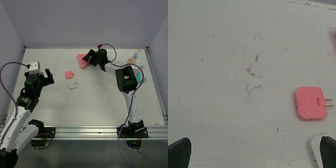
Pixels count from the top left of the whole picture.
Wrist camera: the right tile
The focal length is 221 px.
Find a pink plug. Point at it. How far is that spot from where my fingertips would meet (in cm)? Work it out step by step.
Where the fingertips would meet: pixel (256, 140), depth ≈ 14.8 cm
Pink plug: pixel (310, 104), depth ≈ 40.7 cm
Ahead = object depth - fingertip depth = 40.7 - 14.8 = 25.9 cm
Right of the fingertips ≈ 8.5 cm
Down from the fingertips ≈ -2.4 cm
Straight-line distance = sqrt(ahead^2 + right^2 + down^2) = sqrt(25.9^2 + 8.5^2 + (-2.4)^2) = 27.4 cm
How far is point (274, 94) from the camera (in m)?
0.42
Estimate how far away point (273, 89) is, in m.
0.42
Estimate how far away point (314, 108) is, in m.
0.41
